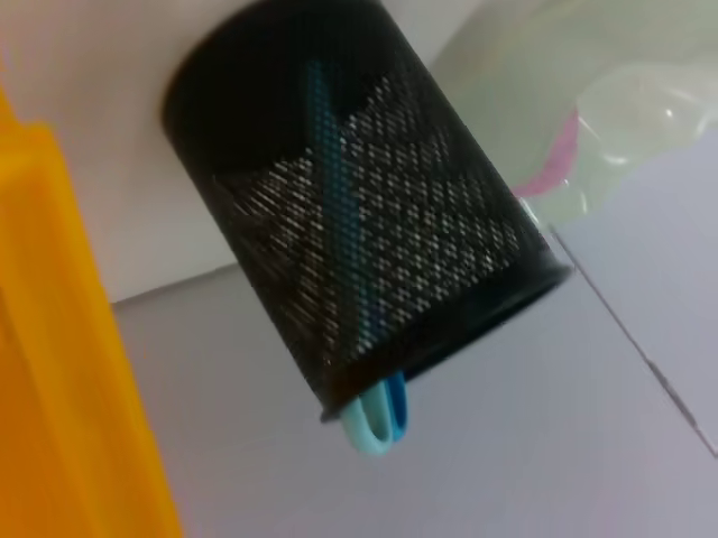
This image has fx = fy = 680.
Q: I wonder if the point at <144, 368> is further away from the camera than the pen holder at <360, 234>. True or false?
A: true
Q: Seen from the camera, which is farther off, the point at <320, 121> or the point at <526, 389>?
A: The farther one is the point at <526, 389>.
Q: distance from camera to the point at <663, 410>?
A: About 436 mm.
